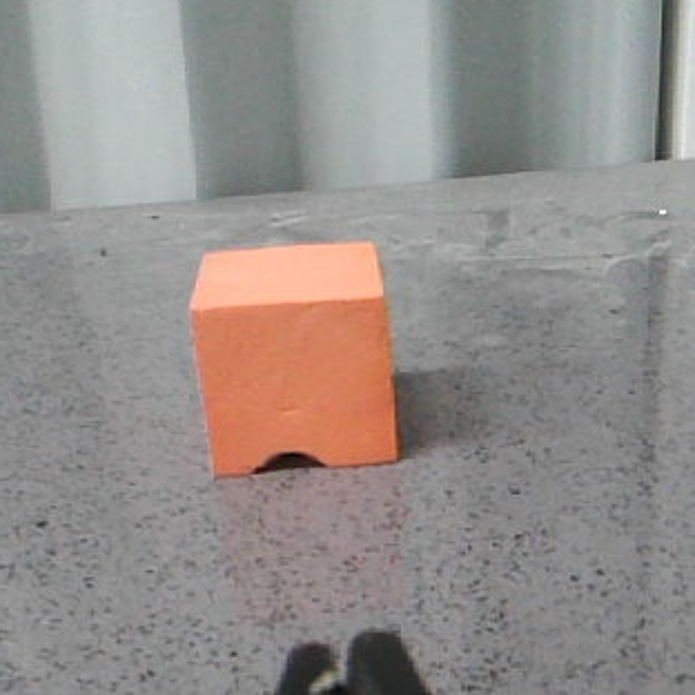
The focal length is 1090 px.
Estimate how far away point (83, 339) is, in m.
0.499
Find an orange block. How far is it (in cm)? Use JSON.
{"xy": [292, 357], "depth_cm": 35.0}
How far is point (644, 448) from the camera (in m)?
0.365
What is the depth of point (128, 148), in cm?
71.9
